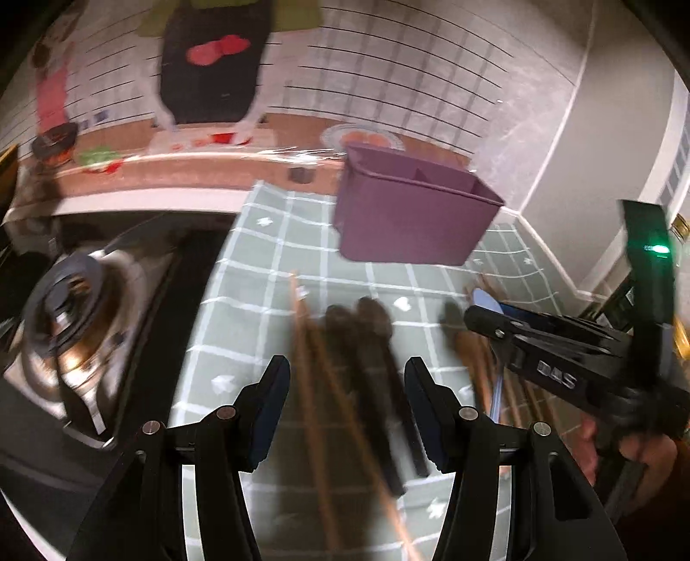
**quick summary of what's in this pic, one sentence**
A kitchen counter scene with utensils and a bin laid out on a checked cloth next to a stove, with black gripper fingers in the foreground and a second, hand-held gripper on the right.

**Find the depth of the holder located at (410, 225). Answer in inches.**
10.4 inches

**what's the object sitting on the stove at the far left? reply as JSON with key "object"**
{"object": "metal pot with a lid"}

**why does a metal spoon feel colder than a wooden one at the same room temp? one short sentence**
Metal conducts heat away from your hand faster than wood does.

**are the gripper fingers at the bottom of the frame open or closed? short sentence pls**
The gripper fingers are open, with a gap between them.

